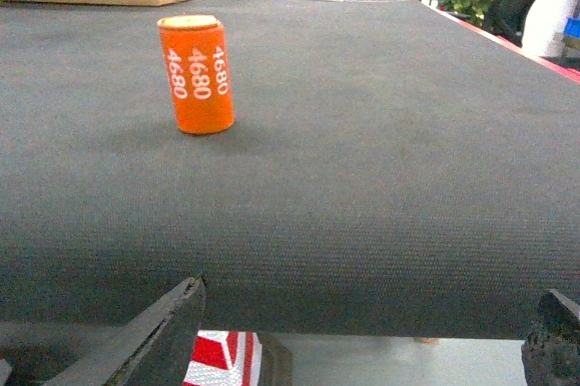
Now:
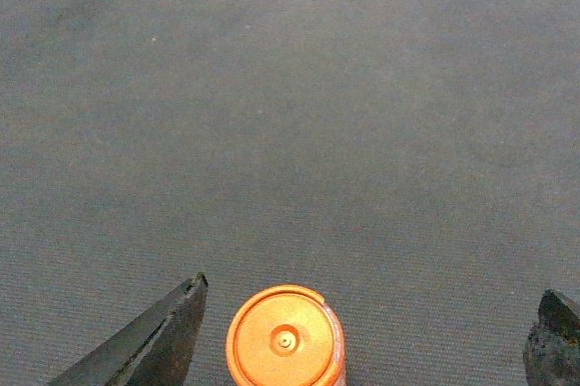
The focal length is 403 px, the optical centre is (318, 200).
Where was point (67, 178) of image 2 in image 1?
[39, 78]
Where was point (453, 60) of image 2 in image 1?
[324, 51]
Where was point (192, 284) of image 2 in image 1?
on the gripper
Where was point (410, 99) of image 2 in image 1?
[292, 60]
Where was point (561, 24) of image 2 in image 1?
[397, 44]
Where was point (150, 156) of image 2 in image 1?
[105, 73]
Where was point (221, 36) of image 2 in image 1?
hidden
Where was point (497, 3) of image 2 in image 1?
[358, 38]
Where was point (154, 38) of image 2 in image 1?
[114, 44]
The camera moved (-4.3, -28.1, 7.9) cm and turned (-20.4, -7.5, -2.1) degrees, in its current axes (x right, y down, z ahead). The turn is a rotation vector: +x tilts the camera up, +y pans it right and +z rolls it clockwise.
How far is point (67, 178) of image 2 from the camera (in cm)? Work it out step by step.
In image 1: (39, 78)
Lens distortion: small
Without the rotation = (39, 78) rotated by (20.4, 7.5, 2.1) degrees = (75, -97)
Disparity in y = -97 - 178 = -275 px
Pixels from centre = -97 - 200 = -297 px
Depth = (focal length * move down - pixels from centre * move ahead) / disparity = (403 * (-28.1) - (-297) * 7.9) / (-275) = (-11324.3 - (-2346.3)) / (-275) = -8978 / (-275) = 32.6 cm
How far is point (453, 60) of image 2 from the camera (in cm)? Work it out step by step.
In image 1: (324, 51)
Lens distortion: small
Without the rotation = (324, 51) rotated by (20.4, 7.5, 2.1) degrees = (396, -149)
Disparity in y = -149 - 60 = -209 px
Pixels from centre = -149 - 200 = -349 px
Depth = (focal length * move down - pixels from centre * move ahead) / disparity = (403 * (-28.1) - (-349) * 7.9) / (-209) = (-11324.3 - (-2757.1)) / (-209) = -8567.2 / (-209) = 41.0 cm
